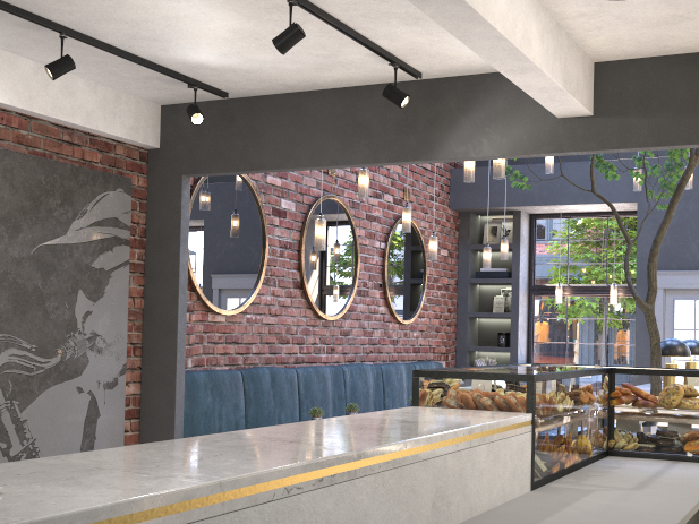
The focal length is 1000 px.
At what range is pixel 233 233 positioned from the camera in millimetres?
8006

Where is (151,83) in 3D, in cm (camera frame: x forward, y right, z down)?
(642, -126, -114)

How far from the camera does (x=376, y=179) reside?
1049 centimetres

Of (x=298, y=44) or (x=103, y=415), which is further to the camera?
(x=103, y=415)

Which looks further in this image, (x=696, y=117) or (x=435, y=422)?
(x=696, y=117)

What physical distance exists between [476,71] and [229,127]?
69.3 inches

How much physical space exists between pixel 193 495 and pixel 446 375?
2.30 m

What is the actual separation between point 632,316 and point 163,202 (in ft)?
23.0

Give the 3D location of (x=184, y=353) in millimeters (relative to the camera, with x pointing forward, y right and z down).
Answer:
(6908, -1144, 635)

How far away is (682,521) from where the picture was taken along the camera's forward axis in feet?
11.0

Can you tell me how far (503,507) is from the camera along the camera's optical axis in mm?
3469

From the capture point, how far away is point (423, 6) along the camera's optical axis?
12.8 ft

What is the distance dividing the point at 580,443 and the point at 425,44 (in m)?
2.27

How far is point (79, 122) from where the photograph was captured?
6295 millimetres

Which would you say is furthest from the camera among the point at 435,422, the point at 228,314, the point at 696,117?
the point at 228,314

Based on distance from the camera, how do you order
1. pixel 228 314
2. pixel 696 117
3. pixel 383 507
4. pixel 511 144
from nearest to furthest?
1. pixel 383 507
2. pixel 696 117
3. pixel 511 144
4. pixel 228 314

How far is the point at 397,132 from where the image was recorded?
622cm

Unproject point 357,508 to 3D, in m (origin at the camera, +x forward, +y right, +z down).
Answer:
(2.49, 0.02, 0.62)

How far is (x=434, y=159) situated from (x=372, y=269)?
4.36 metres

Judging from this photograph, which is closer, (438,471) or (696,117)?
(438,471)

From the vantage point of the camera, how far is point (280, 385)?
27.3 ft

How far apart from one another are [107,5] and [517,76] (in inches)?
79.1

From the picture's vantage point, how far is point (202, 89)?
6.57m
